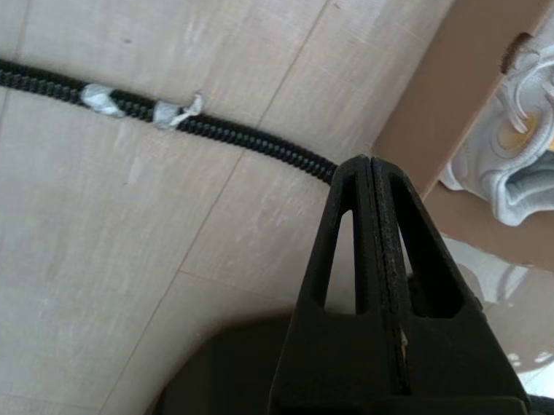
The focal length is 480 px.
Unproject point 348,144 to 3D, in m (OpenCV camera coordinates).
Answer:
(0.072, -0.064, 0.471)

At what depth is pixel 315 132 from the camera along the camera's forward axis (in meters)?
0.462

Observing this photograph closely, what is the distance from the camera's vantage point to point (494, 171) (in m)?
0.362

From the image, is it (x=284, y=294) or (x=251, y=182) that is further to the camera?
(x=284, y=294)

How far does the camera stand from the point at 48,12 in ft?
1.289

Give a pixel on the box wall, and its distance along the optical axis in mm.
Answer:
(460, 77), 345 mm

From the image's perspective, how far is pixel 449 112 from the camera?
1.145 ft

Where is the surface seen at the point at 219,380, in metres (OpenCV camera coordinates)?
(-0.063, 0.190, 0.533)

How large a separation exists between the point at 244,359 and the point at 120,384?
0.247m

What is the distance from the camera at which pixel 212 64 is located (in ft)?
1.378

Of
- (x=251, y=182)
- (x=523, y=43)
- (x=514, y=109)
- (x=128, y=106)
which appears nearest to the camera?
(x=523, y=43)

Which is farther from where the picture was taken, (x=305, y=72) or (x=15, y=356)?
(x=15, y=356)

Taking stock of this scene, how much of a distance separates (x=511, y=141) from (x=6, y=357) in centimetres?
66.6

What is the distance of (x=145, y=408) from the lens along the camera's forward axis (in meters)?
0.744

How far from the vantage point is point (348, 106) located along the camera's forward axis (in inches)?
17.54

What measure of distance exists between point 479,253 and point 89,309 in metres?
0.487

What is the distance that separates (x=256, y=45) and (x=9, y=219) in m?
0.322

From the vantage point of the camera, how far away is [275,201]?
513 mm
